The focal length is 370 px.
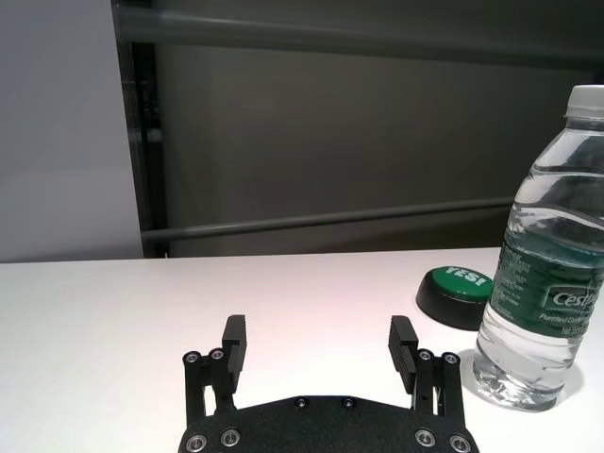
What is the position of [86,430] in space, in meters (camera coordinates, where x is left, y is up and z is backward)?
(0.145, -0.140, -0.250)

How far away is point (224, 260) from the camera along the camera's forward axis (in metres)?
0.503

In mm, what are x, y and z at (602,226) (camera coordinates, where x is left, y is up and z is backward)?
(-182, -1, -220)

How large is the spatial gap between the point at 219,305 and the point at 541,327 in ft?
0.957

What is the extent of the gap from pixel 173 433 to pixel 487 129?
3.596 feet

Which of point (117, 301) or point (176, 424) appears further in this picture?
point (117, 301)

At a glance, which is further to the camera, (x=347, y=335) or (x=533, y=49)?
(x=533, y=49)

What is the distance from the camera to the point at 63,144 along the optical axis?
1.463ft

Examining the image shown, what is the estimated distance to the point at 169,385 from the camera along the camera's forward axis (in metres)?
0.290

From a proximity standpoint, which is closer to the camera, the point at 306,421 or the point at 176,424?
the point at 306,421

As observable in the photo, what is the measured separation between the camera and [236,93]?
0.841 m

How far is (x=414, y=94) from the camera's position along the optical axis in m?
0.956

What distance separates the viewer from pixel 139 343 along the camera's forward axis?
1.099 ft

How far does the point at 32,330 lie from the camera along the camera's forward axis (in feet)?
1.145

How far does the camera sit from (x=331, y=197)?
1006 mm

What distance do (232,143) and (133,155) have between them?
40.9cm

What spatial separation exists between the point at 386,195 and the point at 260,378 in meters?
0.829

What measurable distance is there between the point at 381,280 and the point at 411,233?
705 millimetres

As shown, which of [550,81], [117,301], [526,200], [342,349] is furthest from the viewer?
[550,81]

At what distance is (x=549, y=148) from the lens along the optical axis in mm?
242

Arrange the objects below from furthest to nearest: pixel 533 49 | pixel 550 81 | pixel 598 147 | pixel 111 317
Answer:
pixel 550 81, pixel 533 49, pixel 111 317, pixel 598 147

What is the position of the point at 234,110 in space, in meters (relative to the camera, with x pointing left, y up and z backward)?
(0.149, 0.266, -0.855)

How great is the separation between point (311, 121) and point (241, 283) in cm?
57.8
